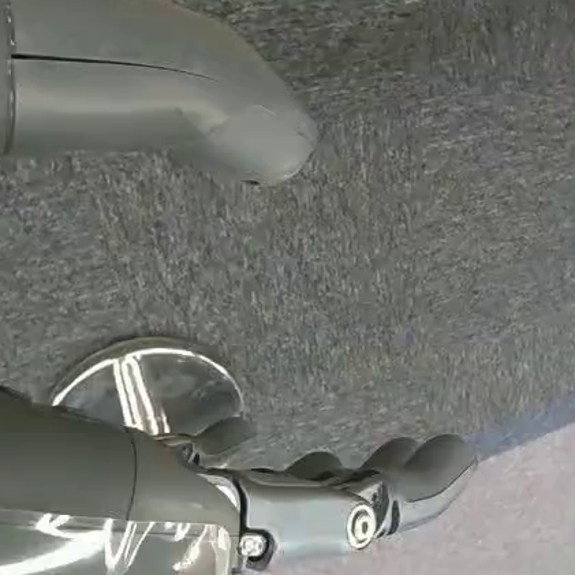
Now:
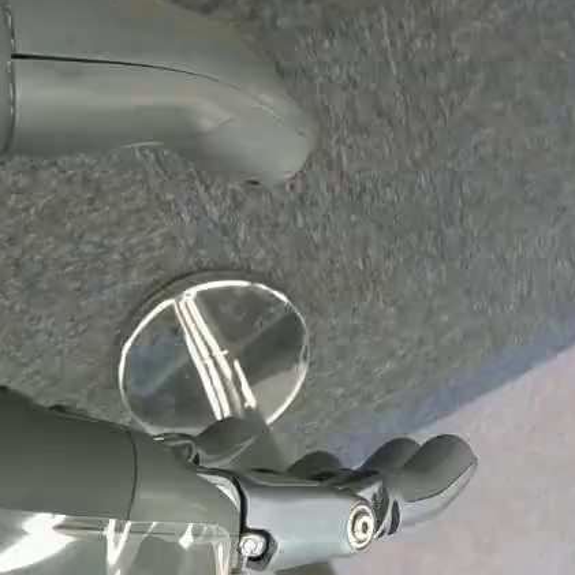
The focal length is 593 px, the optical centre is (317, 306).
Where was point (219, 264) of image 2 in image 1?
[165, 330]
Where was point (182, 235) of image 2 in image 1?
[133, 298]
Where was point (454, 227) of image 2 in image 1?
[402, 325]
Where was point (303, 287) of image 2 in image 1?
[247, 363]
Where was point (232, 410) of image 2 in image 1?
hidden
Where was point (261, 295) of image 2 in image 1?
[203, 367]
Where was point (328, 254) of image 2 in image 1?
[276, 335]
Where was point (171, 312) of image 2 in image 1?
[110, 372]
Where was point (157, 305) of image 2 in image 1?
[96, 363]
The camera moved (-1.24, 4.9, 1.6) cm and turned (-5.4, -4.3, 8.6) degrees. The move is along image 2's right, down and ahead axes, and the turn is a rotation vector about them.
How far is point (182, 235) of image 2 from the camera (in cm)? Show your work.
Same point in image 1: (133, 298)
Lens distortion: small
Corrected for the turn = (133, 298) rotated by (5.4, 4.3, -8.6) degrees = (177, 267)
Shift in y = 267 − 235 = 32 px
Pixels from centre = 267 − 306 = -39 px
Depth = (focal length × move down − pixels from centre × move ahead) ÷ shift = (593 × 4.9 − (-39) × 1.6) ÷ 32 = (2905.7 − (-62.4)) ÷ 32 = 2968.1 ÷ 32 = 92.8 cm
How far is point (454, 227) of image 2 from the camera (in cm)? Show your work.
Same point in image 1: (402, 325)
Lens distortion: small
Corrected for the turn = (402, 325) rotated by (5.4, 4.3, -8.6) degrees = (446, 253)
Shift in y = 253 − 227 = 26 px
Pixels from centre = 253 − 306 = -53 px
Depth = (focal length × move down − pixels from centre × move ahead) ÷ shift = (593 × 4.9 − (-53) × 1.6) ÷ 26 = (2905.7 − (-84.8)) ÷ 26 = 2990.5 ÷ 26 = 115.0 cm
